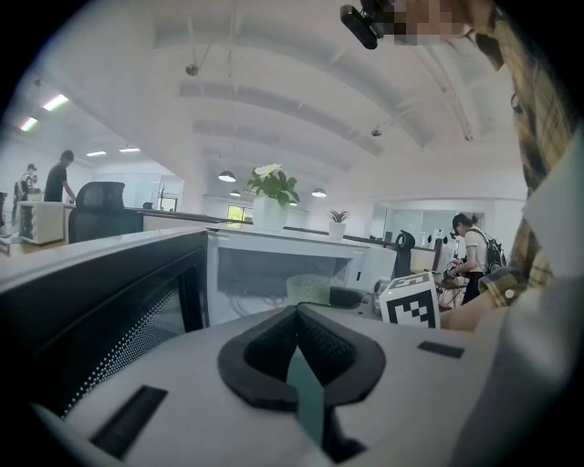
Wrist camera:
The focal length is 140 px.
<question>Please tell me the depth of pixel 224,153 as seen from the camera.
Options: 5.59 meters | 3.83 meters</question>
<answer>3.83 meters</answer>
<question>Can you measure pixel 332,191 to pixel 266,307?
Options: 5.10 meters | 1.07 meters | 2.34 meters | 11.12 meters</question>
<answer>5.10 meters</answer>
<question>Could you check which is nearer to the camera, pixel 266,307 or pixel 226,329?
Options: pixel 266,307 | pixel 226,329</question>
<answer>pixel 226,329</answer>
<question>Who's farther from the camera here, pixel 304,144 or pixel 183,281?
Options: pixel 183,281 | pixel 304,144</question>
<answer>pixel 304,144</answer>
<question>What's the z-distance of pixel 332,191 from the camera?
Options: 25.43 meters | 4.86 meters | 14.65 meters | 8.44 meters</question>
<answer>4.86 meters</answer>
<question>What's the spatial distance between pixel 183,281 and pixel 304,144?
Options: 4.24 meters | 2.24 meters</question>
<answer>4.24 meters</answer>
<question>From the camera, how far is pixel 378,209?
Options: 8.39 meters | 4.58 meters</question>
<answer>4.58 meters</answer>
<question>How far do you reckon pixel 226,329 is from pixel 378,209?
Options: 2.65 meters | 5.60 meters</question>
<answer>5.60 meters</answer>
